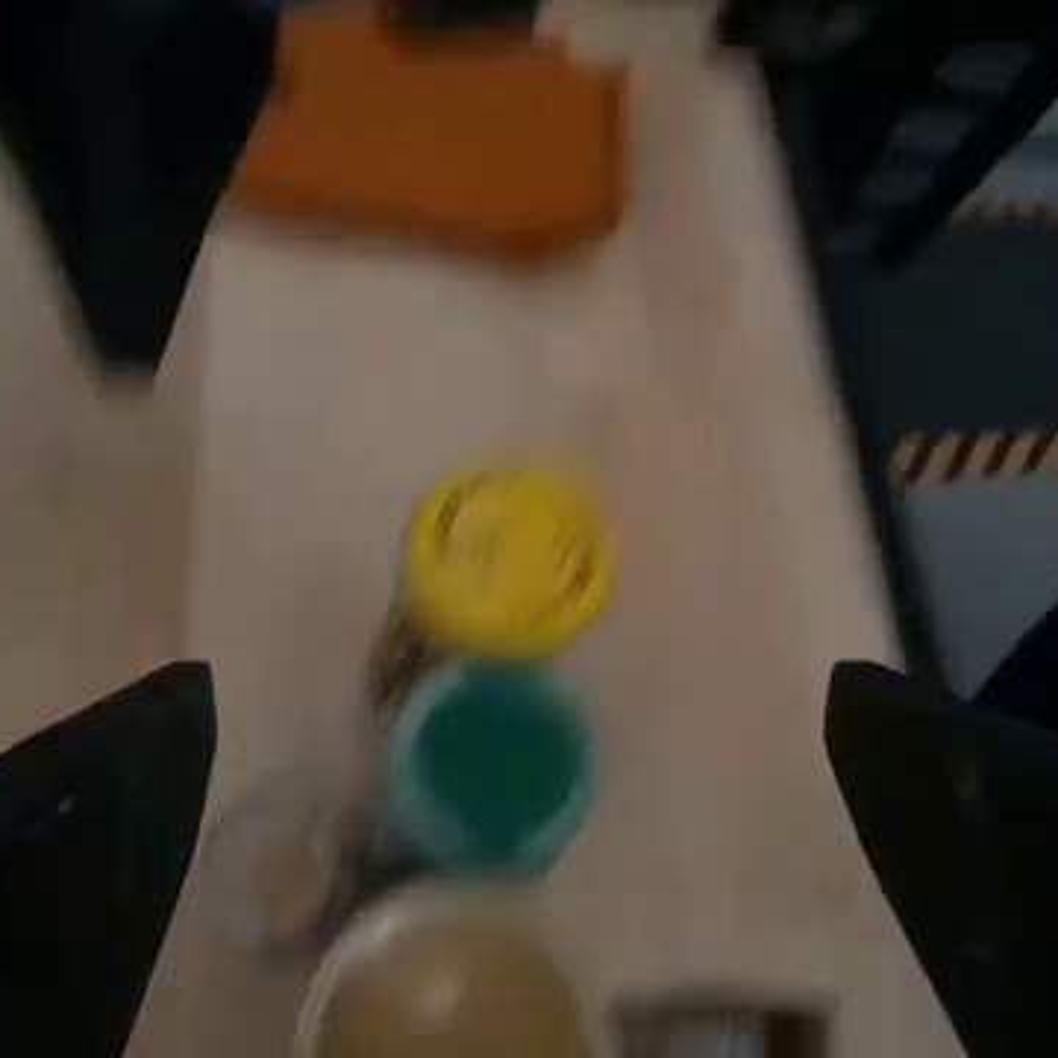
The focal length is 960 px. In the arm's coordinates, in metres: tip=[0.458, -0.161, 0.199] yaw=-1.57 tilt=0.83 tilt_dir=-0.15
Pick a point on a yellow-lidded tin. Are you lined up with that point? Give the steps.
Yellow-lidded tin: at (509, 553)
Where the gripper would land, going straight down: (428, 829)
Error right in the picture ~ 0.016 m
Error up in the picture ~ 0.056 m
Picture right, in the arm's axes = (cos(yaw), sin(yaw)) = (cos(-1.57), sin(-1.57)) = (0.001, -1.000)
Picture up, in the arm's axes = (-sin(yaw), cos(yaw)) = (1.000, 0.001)
Move = error right * picture right + error up * picture up = 0.016 * (0.001, -1.000) + 0.056 * (1.000, 0.001) = (0.056, -0.016) m
Goal = tip + move = (0.458, -0.161) + (0.056, -0.016) = (0.514, -0.177) m
Distance to move = sqrt(0.056**2 + (-0.016)**2) = 0.058 m
Lined up (within 0.02 m)? 0.058 >= 0.02, so no
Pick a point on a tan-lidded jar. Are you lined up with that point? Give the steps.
Tan-lidded jar: at (442, 1003)
Where the gripper would land, going straight down: (428, 829)
Error right in the picture ~ 0.002 m
Error up in the picture ~ -0.030 m
Picture right, in the arm's axes = (cos(yaw), sin(yaw)) = (cos(-1.57), sin(-1.57)) = (0.001, -1.000)
Picture up, in the arm's axes = (-sin(yaw), cos(yaw)) = (1.000, 0.001)
Move = error right * picture right + error up * picture up = 0.002 * (0.001, -1.000) + (-0.030) * (1.000, 0.001) = (-0.030, -0.002) m
Goal = tip + move = (0.458, -0.161) + (-0.030, -0.002) = (0.428, -0.163) m
Distance to move = sqrt((-0.030)**2 + (-0.002)**2) = 0.030 m
Lined up (within 0.02 m)? 0.030 >= 0.02, so no
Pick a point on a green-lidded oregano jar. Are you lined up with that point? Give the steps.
Green-lidded oregano jar: at (492, 762)
Where the gripper would land, going straight down: (428, 829)
Error right in the picture ~ 0.012 m
Error up in the picture ~ 0.012 m
Picture right, in the arm's axes = (cos(yaw), sin(yaw)) = (cos(-1.57), sin(-1.57)) = (0.001, -1.000)
Picture up, in the arm's axes = (-sin(yaw), cos(yaw)) = (1.000, 0.001)
Move = error right * picture right + error up * picture up = 0.012 * (0.001, -1.000) + 0.012 * (1.000, 0.001) = (0.012, -0.012) m
Goal = tip + move = (0.458, -0.161) + (0.012, -0.012) = (0.470, -0.173) m
Distance to move = sqrt(0.012**2 + (-0.012)**2) = 0.017 m
Lined up (within 0.02 m)? 0.017 < 0.02, so yes
